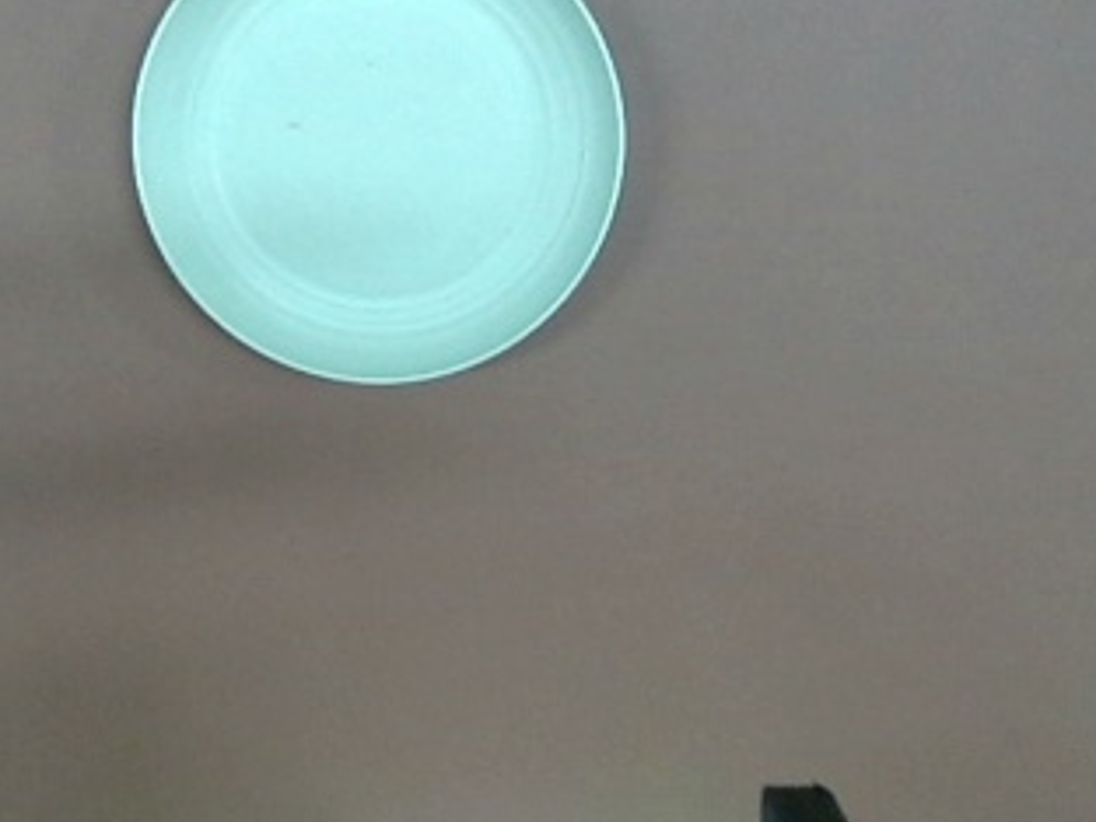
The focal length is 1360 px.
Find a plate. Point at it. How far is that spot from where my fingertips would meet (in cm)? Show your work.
Where the fingertips would meet: pixel (363, 813), depth ~ 16.4 cm
Plate: pixel (379, 103), depth ~ 63.5 cm
Forward = object depth - fingertip depth = 63.5 - 16.4 = 47.1 cm
Right of the fingertips ~ -2.3 cm
Down from the fingertips ~ -16.1 cm
Straight-line distance = sqrt(forward**2 + right**2 + down**2) = sqrt(47.1**2 + (-2.3)**2 + (-16.1)**2) = 49.8 cm
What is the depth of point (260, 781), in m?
0.727
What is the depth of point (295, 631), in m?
0.705
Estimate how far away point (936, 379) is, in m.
0.676
